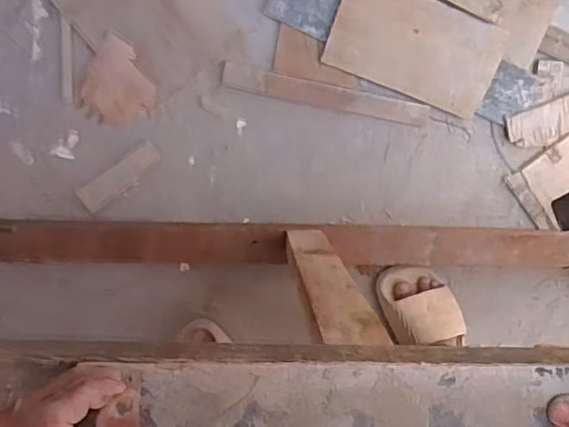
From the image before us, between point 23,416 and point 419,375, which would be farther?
point 419,375

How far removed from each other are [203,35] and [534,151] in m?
0.619

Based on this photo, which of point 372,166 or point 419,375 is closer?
point 419,375

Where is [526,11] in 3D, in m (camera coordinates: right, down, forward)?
(0.412, -0.344, 0.944)

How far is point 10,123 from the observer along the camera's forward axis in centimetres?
94.0

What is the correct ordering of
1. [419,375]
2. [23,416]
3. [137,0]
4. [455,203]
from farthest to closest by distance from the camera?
[455,203], [137,0], [419,375], [23,416]

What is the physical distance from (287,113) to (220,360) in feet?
2.084

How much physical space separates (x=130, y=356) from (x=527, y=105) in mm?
854

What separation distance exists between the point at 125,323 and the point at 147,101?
1.309 ft

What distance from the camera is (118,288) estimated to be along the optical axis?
3.272ft

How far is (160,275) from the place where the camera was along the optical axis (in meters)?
0.985

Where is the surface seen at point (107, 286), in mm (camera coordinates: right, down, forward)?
(-306, 127, 990)

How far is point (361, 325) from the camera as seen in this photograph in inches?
18.90

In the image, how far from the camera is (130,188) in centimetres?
96.8

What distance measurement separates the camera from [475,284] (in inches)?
40.73

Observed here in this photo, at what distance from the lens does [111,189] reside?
3.166 feet

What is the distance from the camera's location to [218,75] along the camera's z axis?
95.3 cm

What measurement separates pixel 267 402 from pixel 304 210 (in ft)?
2.071

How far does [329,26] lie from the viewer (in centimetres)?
93.9

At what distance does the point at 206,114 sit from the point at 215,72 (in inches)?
2.81

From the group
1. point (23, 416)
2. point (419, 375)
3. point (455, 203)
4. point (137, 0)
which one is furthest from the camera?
point (455, 203)

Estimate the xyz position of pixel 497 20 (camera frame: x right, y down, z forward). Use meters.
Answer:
(0.356, -0.322, 0.928)

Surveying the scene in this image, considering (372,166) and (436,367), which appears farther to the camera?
(372,166)
